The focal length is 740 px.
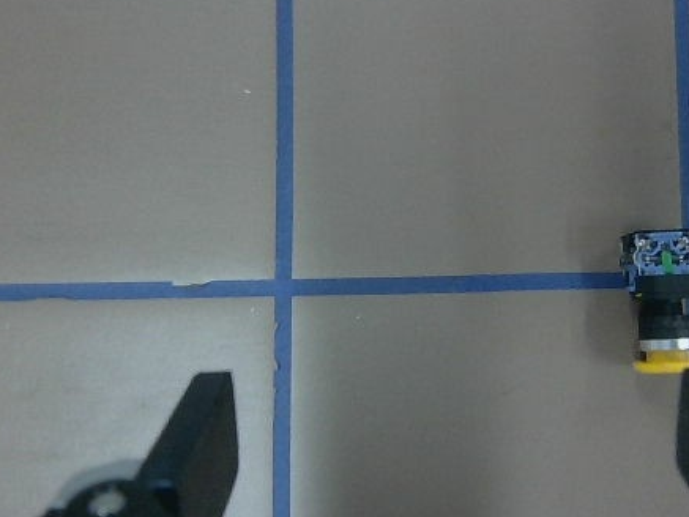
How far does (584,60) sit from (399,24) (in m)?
0.113

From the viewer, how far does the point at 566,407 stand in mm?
426

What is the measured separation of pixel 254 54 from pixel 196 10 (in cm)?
4.4

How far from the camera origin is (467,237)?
1.409 ft

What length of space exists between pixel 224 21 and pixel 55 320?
0.200 metres

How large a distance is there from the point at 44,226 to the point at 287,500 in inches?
8.30

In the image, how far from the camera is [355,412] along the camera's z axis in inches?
16.97

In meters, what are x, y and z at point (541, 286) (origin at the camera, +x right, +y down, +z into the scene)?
(0.116, 0.016, 0.427)

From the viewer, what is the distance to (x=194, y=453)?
0.122 meters

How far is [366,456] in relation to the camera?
0.430 m

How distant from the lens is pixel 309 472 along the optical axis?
43.2 centimetres

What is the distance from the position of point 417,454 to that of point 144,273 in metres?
0.189

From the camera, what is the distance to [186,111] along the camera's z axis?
0.438 m

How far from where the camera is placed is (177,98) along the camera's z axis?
1.438ft

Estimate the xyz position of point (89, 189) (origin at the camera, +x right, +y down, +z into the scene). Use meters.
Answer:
(-0.148, -0.040, 0.440)

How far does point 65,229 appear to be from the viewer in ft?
1.445

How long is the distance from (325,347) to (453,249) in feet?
0.306

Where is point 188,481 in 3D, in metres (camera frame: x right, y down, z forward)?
(-0.024, 0.035, 0.120)
